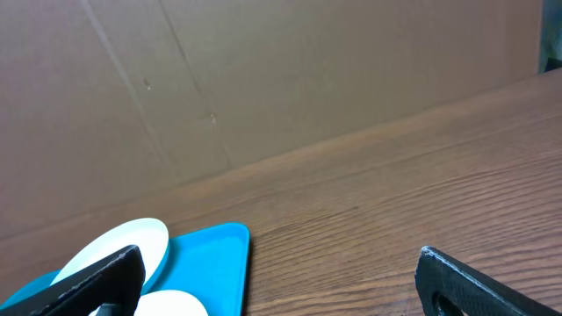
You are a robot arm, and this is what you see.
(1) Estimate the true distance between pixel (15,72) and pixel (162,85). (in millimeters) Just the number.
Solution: 305
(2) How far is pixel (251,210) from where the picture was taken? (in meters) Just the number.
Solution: 0.475
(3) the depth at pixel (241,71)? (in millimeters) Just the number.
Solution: 572
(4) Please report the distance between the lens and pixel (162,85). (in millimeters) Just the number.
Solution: 588
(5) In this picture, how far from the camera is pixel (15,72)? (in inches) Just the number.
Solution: 23.0
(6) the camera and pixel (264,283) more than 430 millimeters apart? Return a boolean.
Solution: false
